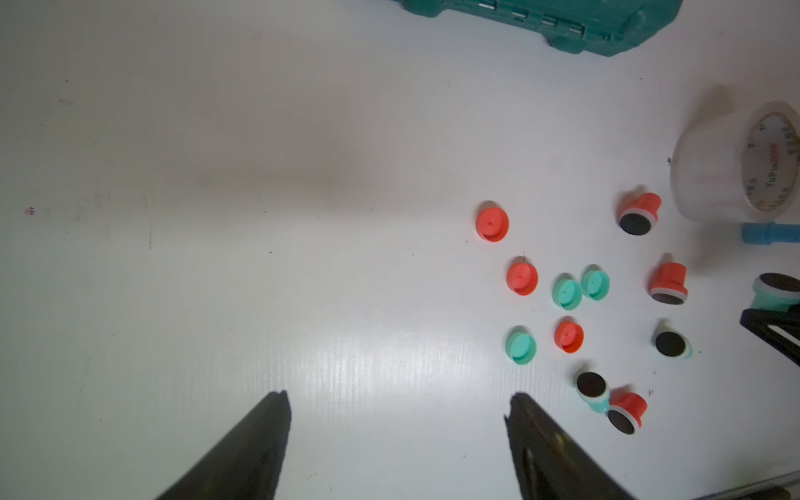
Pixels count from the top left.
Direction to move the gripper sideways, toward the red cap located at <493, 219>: right.
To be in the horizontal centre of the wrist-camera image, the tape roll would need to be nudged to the left.
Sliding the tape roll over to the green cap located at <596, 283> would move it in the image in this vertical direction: down.
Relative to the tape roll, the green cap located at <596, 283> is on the left in the image.
